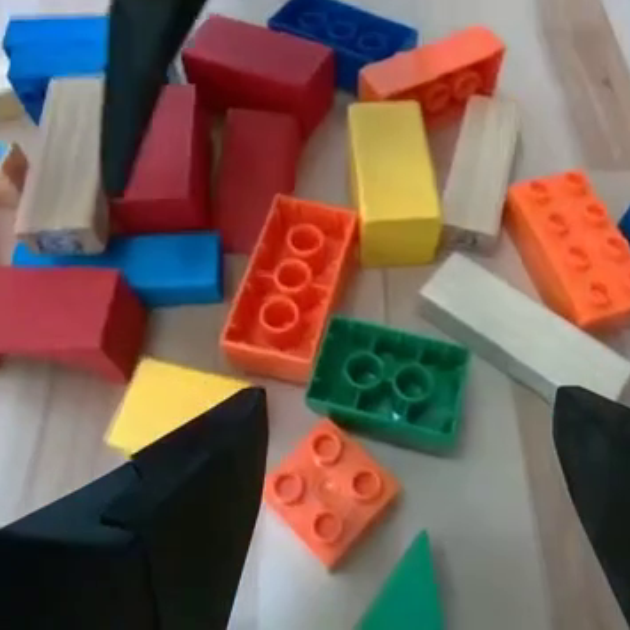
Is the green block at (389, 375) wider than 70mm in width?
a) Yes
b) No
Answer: b
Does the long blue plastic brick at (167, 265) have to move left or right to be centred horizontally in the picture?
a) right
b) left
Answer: a
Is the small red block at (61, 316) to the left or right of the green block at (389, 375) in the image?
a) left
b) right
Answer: a
